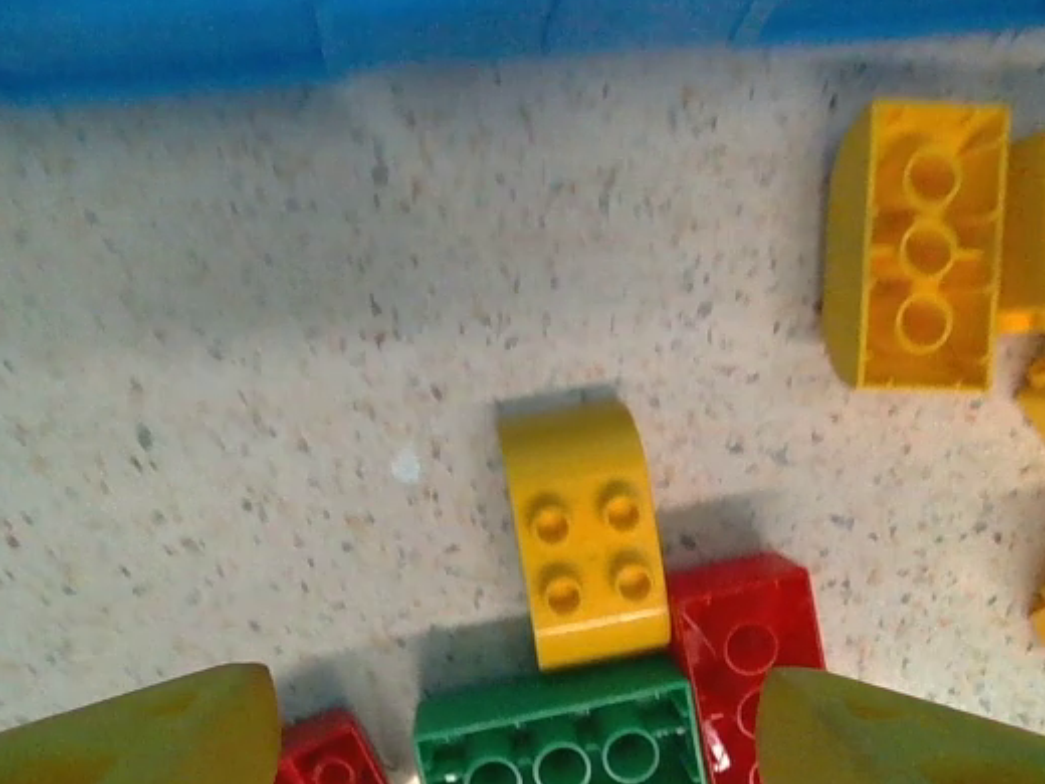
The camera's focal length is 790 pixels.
Suppose the picture is spun 180°: on which side of the red brick located at (744, 674) does the yellow arched brick located at (579, 543) land, right or left?
Right.

Sweeping your eyes across this photo in one direction, from which side, left or right, should you start so that the red brick located at (744, 674) is seen before the yellow arched brick located at (579, 543)?
Right.

Which of the yellow arched brick located at (579, 543) or the green brick located at (559, 760) has the larger y coordinate if y increases downward in the image?
The green brick.

